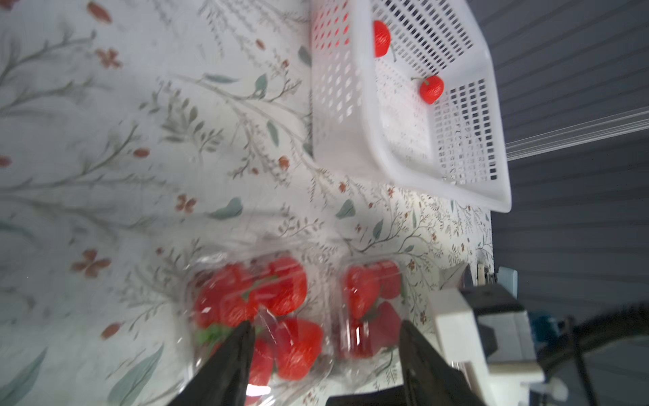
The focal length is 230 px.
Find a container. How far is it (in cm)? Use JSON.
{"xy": [262, 284], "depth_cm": 14.9}
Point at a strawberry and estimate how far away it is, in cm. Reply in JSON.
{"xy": [382, 32], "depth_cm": 28.6}
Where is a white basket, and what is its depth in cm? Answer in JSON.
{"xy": [445, 155], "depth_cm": 40.7}
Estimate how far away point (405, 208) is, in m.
0.341
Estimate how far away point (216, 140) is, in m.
0.174
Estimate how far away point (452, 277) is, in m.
0.415
